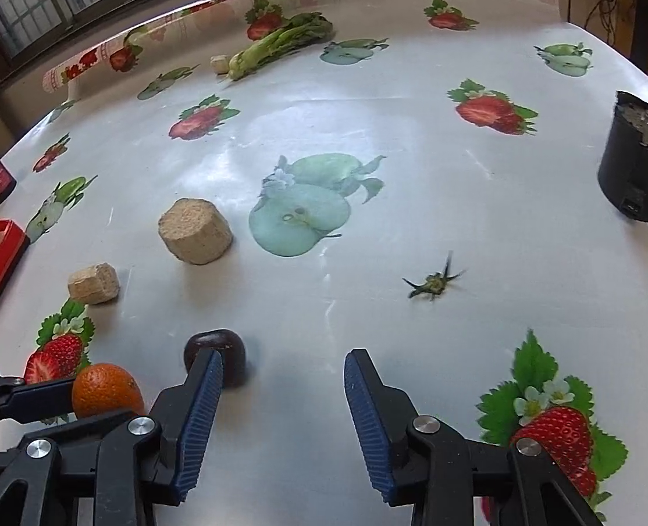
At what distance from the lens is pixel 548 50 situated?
0.318 m

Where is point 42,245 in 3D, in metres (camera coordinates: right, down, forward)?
(-0.248, -0.016, 0.246)

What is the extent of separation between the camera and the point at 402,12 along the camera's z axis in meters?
0.411

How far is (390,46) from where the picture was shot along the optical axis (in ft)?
1.178

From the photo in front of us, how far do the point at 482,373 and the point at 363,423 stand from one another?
6.8 centimetres

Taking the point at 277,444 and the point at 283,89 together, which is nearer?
the point at 277,444

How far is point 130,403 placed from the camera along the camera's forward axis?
0.430 ft

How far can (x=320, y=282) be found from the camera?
0.178 meters

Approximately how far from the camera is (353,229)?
0.642 ft

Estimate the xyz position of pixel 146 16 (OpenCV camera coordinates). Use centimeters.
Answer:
(-65.4, -97.0, 101.9)

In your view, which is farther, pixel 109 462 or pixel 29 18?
pixel 29 18

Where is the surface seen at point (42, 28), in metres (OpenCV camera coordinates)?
(-1.463, -1.303, 1.160)

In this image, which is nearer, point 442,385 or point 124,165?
point 442,385

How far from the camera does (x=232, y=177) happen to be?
0.799ft

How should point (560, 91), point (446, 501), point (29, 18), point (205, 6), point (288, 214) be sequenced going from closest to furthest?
1. point (446, 501)
2. point (288, 214)
3. point (560, 91)
4. point (205, 6)
5. point (29, 18)

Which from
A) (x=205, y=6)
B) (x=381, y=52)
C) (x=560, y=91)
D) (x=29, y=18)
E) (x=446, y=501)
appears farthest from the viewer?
(x=29, y=18)

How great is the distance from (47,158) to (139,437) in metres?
0.490

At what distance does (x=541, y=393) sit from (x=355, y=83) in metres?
0.292

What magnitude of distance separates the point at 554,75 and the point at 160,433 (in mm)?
426

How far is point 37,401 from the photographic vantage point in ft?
0.391

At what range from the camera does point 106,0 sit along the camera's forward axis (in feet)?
3.374

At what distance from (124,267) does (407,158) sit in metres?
0.199

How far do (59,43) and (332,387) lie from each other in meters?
1.858
